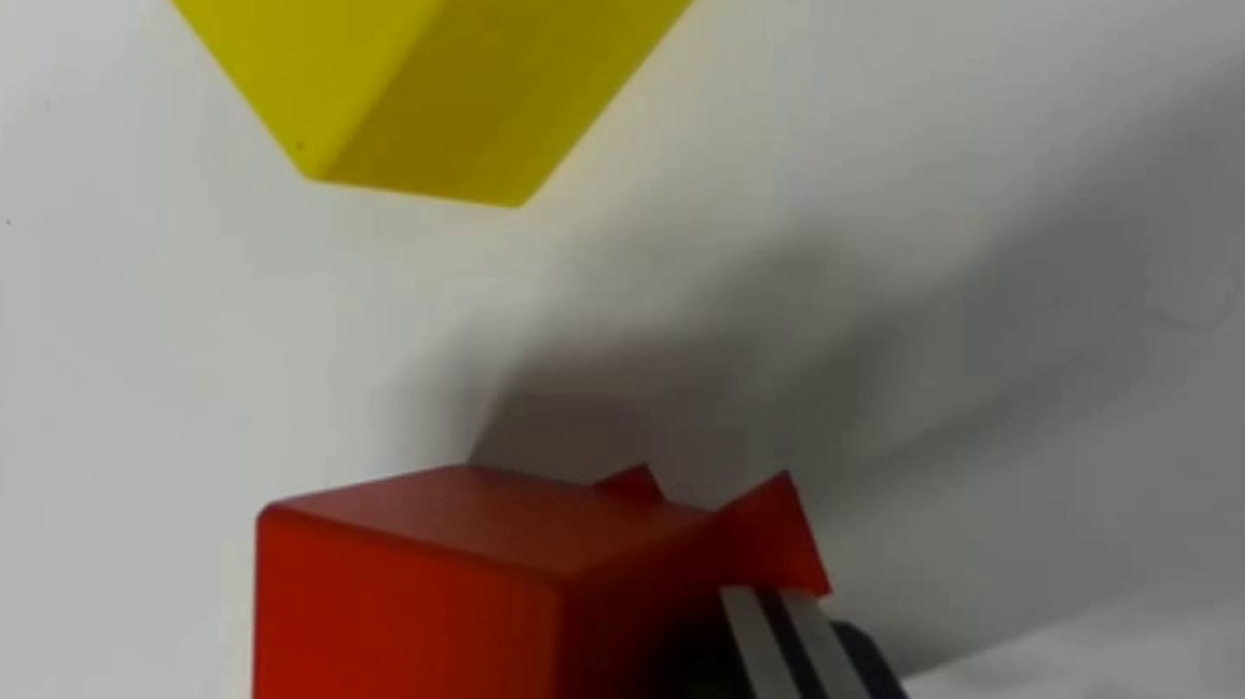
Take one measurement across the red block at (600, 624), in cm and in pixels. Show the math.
Real size ≈ 8.2 cm
Edge pixels: (253, 698), (826, 577)
Size in the image = √((826 - 253)² + (698 - 577)²) = 586 px
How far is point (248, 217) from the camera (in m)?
0.216
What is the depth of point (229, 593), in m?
0.234
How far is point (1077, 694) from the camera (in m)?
0.154
